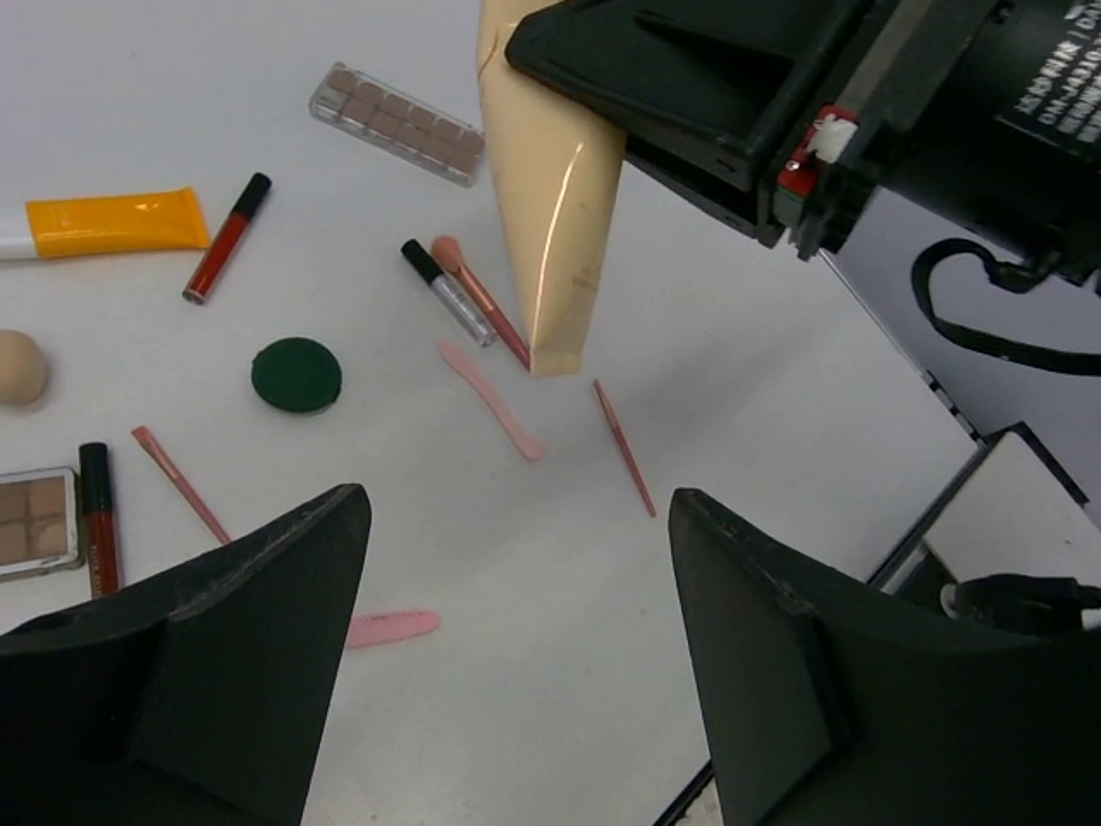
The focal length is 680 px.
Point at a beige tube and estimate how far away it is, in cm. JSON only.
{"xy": [556, 155], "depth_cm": 17.6}
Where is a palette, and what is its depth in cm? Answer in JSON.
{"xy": [353, 102], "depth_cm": 49.5}
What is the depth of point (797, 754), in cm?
7.6
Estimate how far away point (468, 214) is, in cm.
50.4
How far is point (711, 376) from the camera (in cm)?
52.3
